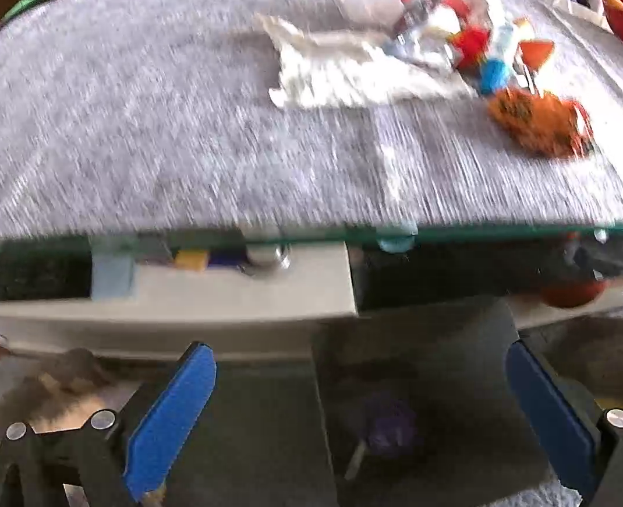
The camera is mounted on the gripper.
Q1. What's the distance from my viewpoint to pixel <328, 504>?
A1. 40.4 centimetres.

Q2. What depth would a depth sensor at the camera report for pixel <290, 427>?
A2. 45.2 centimetres.

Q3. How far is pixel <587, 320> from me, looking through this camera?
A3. 47.0 centimetres.

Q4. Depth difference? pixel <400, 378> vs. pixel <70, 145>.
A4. 9.7 centimetres.

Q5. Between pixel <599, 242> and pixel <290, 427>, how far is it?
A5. 50.1 centimetres.

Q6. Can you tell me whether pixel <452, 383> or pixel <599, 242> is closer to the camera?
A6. Pixel <452, 383>.

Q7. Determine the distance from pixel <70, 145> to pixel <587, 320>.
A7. 70.6 centimetres.

